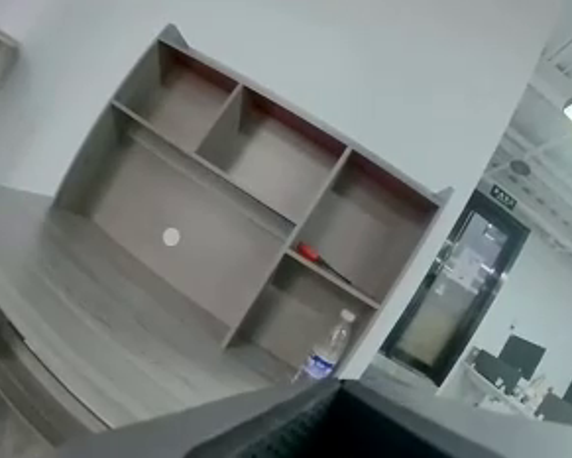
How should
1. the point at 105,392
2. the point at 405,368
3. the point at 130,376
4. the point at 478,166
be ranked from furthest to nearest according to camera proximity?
1. the point at 405,368
2. the point at 478,166
3. the point at 130,376
4. the point at 105,392

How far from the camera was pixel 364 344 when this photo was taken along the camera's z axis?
69.1 centimetres

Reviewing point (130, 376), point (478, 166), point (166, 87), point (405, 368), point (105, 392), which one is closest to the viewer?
point (105, 392)

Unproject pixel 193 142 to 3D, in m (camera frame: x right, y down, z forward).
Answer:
(-0.253, -0.233, 0.795)

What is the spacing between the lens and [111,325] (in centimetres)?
47.6

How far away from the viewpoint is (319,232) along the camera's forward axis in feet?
2.410

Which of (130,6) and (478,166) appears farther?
(130,6)

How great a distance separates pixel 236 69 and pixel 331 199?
46.3 cm

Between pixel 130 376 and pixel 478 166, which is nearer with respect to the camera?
pixel 130 376

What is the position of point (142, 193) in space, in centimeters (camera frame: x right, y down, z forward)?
(-39.9, -9.9, 80.7)

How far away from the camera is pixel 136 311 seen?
22.28 inches

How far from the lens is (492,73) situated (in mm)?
701

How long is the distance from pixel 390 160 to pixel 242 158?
15.13 inches

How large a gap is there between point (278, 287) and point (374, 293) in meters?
0.238

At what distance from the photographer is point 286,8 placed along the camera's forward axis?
0.796 meters

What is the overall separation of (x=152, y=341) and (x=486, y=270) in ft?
12.325

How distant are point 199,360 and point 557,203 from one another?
12.098ft

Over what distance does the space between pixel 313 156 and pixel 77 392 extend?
2.208 feet

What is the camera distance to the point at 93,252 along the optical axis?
669 mm

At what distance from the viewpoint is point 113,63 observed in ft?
2.833

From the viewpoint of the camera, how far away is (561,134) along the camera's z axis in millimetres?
1674

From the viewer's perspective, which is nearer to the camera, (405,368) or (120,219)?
(120,219)

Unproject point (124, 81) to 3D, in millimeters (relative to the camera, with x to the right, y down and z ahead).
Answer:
(-422, -375, 698)
